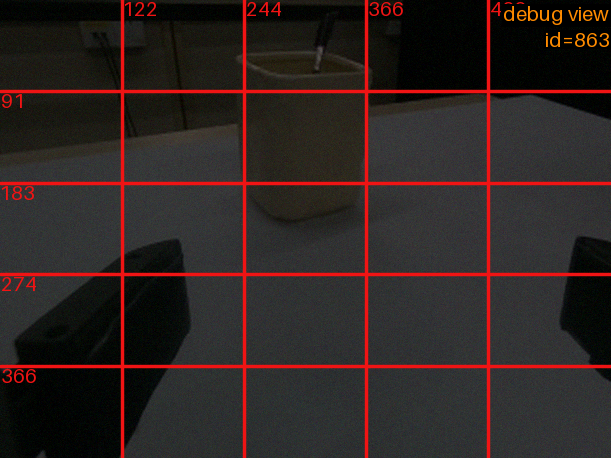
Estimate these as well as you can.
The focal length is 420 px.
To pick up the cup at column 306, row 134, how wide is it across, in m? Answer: Side to side, the width of the cup at column 306, row 134 is about 0.094 m.
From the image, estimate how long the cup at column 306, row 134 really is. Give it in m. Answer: Along its longest axis, the cup at column 306, row 134 measures 0.134 m.
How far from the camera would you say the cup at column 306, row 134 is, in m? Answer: Measured from the camera, the cup at column 306, row 134 is 0.277 m away.
